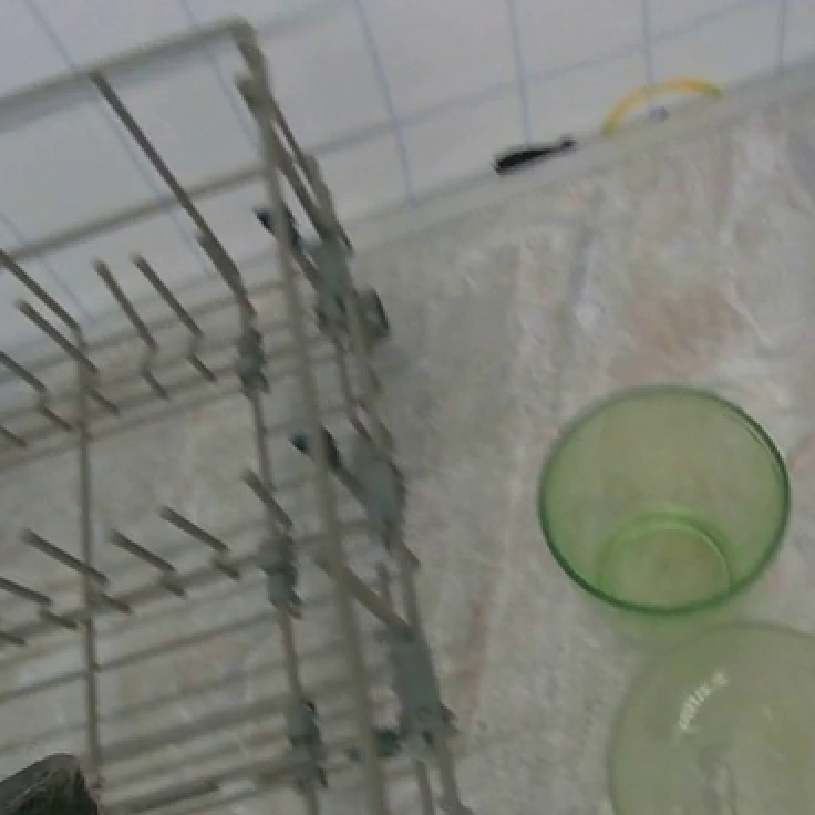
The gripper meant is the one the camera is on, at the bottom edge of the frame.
[request] Under 400 mm from my fingertips to the smooth green cup near column 705, row 738?
[A] No
[B] Yes
[reply] [B] Yes
[request] what's the side-to-side gap from the fingers to the dimpled green cup near column 661, row 501
[A] right: 66 mm
[B] left: 66 mm
[reply] [A] right: 66 mm
[request] How much approach distance remains between the fingertips and the dimpled green cup near column 661, row 501?
[A] 154 mm
[B] 265 mm
[reply] [B] 265 mm
[request] my fingertips and the dish rack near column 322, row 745: how far apart?
[A] 158 mm
[B] 255 mm
[reply] [B] 255 mm
